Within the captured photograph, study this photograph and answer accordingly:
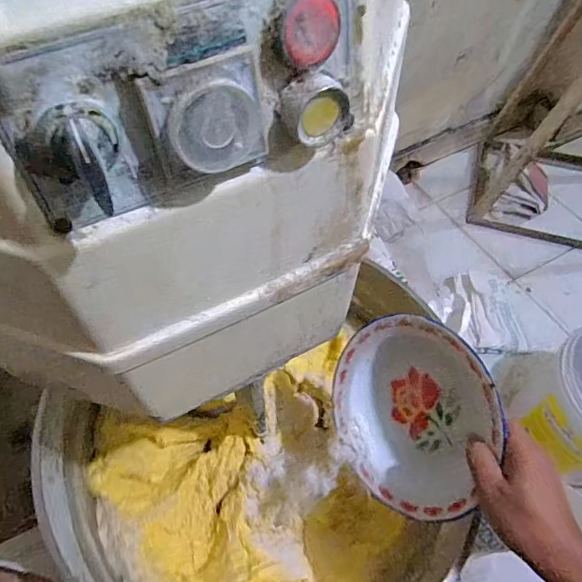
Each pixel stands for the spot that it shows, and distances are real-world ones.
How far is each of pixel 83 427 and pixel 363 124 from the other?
52.9 centimetres

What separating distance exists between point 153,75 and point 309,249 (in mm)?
147

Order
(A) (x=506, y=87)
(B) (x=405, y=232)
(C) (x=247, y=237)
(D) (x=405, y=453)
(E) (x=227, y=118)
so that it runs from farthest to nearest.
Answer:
(A) (x=506, y=87), (B) (x=405, y=232), (D) (x=405, y=453), (C) (x=247, y=237), (E) (x=227, y=118)

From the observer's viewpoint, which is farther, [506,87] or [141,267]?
[506,87]

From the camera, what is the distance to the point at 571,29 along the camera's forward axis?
168.3 centimetres

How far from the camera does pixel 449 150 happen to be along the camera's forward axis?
191.8cm

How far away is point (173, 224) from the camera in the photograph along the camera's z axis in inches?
8.20

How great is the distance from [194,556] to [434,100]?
1741 mm

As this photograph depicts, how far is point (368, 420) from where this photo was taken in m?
0.509

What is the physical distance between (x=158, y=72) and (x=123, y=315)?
0.130m

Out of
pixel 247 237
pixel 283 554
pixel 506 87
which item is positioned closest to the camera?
pixel 247 237

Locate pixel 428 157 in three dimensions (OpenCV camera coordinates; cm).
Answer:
(56.3, -55.1, 189.4)

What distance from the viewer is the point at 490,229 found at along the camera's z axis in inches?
68.73

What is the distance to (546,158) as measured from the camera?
6.338 ft

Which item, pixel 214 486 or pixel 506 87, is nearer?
pixel 214 486

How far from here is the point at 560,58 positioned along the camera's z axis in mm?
1774

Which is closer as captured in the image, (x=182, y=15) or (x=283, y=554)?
(x=182, y=15)

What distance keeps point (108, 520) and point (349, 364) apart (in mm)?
361

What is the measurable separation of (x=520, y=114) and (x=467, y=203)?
1.676 ft

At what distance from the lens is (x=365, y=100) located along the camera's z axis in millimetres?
227

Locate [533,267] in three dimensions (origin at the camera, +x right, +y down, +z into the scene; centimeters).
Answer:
(86.0, -8.3, 166.8)

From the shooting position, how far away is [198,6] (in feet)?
0.526

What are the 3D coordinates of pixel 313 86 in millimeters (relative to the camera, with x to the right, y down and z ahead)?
(9, -85, 188)
